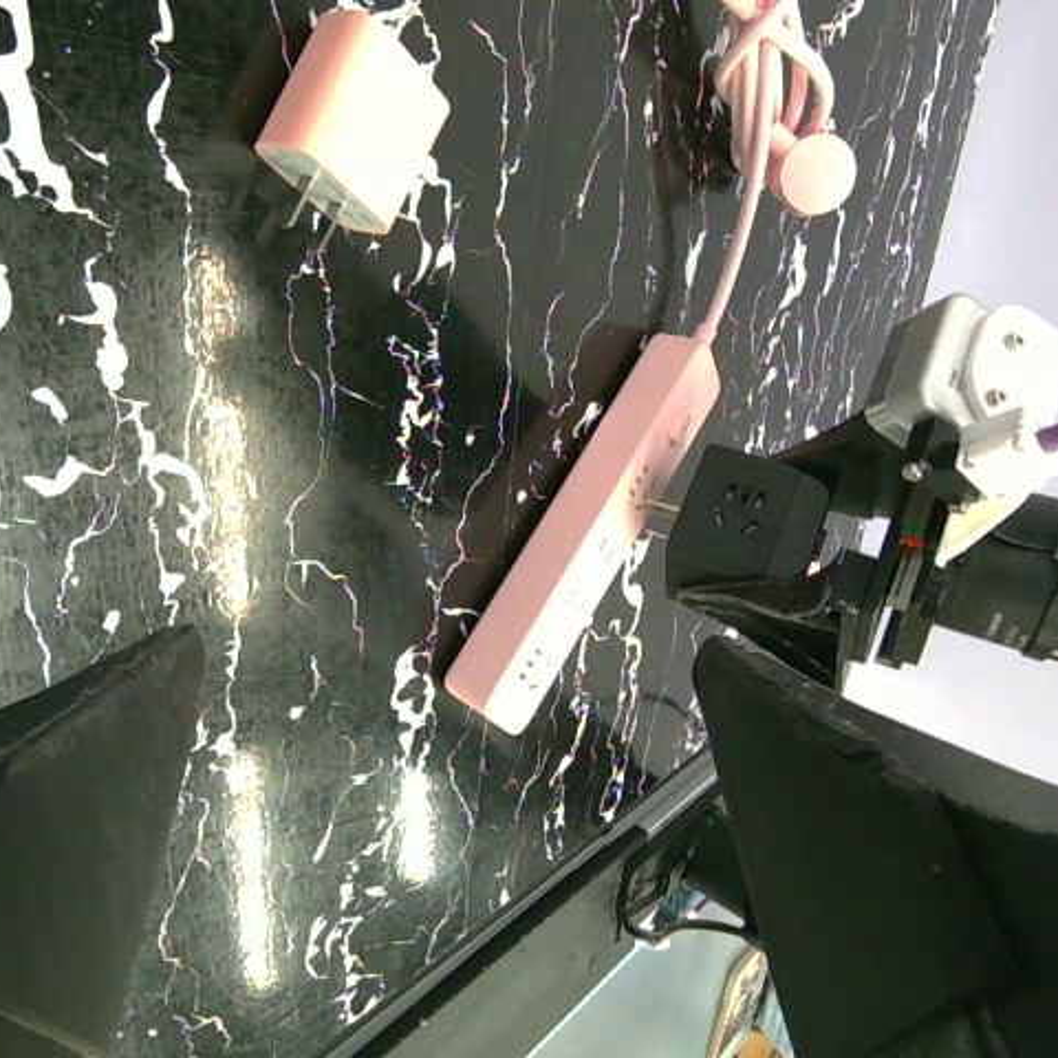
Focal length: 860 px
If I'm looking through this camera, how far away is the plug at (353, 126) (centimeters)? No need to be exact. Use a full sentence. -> The scene depth at the plug at (353, 126) is 23cm.
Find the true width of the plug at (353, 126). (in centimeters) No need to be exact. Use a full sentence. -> The plug at (353, 126) has a width of 5cm.
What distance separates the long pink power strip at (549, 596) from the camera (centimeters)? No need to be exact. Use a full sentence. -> In camera coordinates, the long pink power strip at (549, 596) has a depth of 37cm.
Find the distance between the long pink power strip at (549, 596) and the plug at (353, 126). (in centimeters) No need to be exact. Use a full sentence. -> The distance of the long pink power strip at (549, 596) from the plug at (353, 126) is about 21cm.
